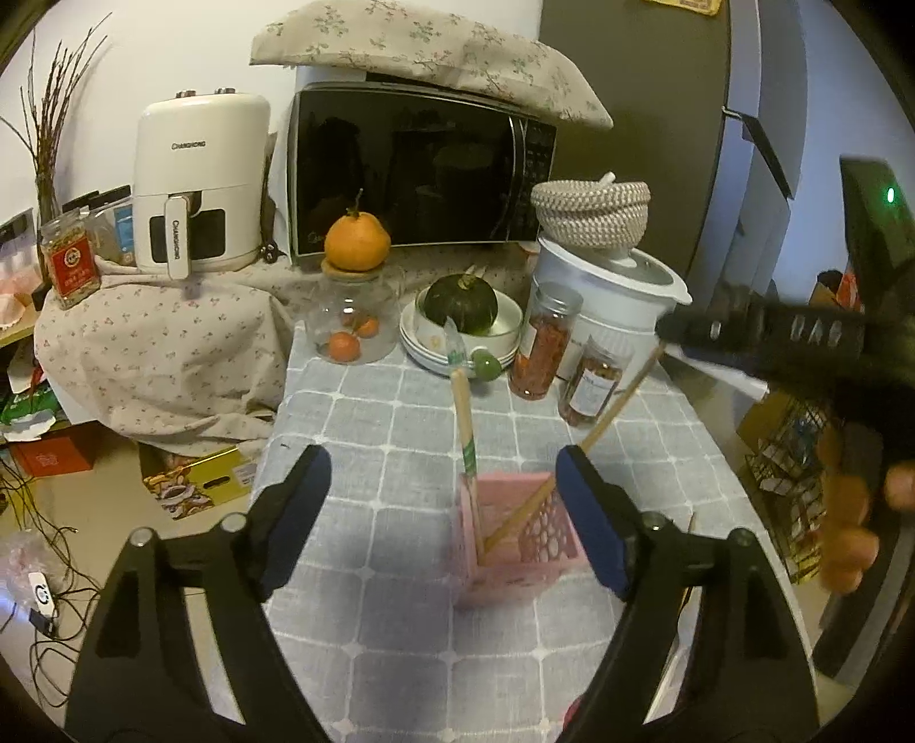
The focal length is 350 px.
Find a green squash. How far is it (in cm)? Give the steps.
Pixel: (462, 298)
Edges: (428, 290), (497, 313)
Apparent size = sqrt((497 - 428)^2 + (313 - 290)^2) = 73 px
Physical size: about 9.7 cm
Distance = focal length * physical size / apparent size = 350 * 9.7 / 73 = 46.5 cm
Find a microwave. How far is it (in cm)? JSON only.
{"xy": [446, 166], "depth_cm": 47.7}
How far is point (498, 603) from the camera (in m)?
0.23
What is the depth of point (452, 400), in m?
0.43
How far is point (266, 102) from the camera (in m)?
0.39
